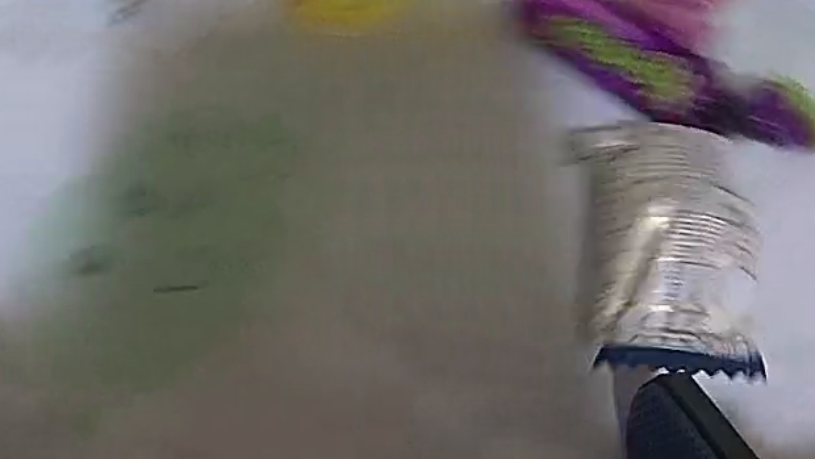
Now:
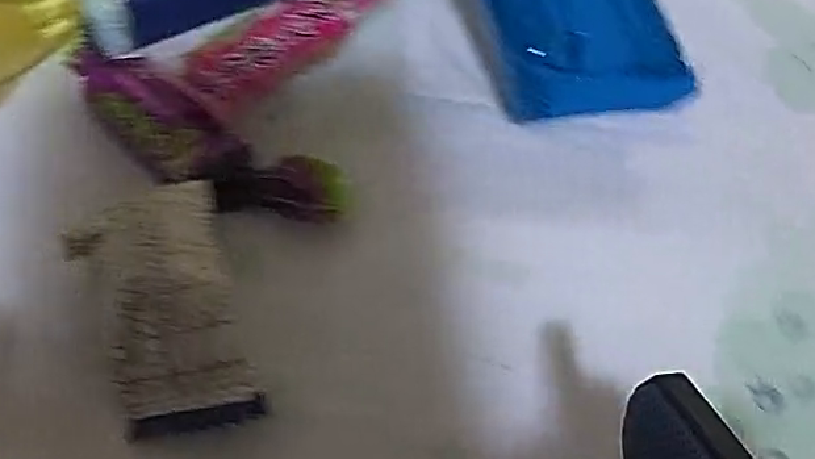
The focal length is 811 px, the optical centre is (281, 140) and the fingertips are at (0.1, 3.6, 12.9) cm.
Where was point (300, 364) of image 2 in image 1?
out of view
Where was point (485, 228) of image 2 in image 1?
out of view
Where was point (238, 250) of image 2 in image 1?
[736, 183]
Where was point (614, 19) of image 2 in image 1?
out of view
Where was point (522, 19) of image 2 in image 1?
out of view
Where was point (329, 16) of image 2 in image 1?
out of view
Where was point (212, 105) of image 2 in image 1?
[679, 28]
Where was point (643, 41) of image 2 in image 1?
out of view
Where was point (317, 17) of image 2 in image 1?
out of view
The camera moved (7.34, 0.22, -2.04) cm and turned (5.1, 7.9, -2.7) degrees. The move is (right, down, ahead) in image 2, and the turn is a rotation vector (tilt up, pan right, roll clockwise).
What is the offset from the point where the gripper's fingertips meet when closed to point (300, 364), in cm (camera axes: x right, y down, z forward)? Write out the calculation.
Same point in image 1: out of view, so can't triangulate
Depth by eye ≈ 14.5 cm
Right of the camera = (x - centre x) × depth / focal length = (300 - 281) × 14.5 / 811 = 0.3 cm
Down from the camera = (y - centre y) × depth / focal length = (364 - 140) × 14.5 / 811 = 4.0 cm
Offset = (right, down, depth) - fingertips = (0.3, 4.0, 14.5) - (0.1, 3.6, 12.9) = (0.2, 0.4, 1.6) cm
Would the fingertips close on that exact spot? maybe
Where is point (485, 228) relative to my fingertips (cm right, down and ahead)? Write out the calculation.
Same point in image 1: out of view, so can't triangulate
Depth by eye ≈ 16.5 cm
Right of the camera = (x - centre x) × depth / focal length = (485 - 281) × 16.5 / 811 = 4.2 cm
Down from the camera = (y - centre y) × depth / focal length = (228 - 140) × 16.5 / 811 = 1.8 cm
Offset = (right, down, depth) - fingertips = (4.2, 1.8, 16.5) - (0.1, 3.6, 12.9) = (4.1, -1.8, 3.6) cm
Would the fingertips close on that exact spot? no
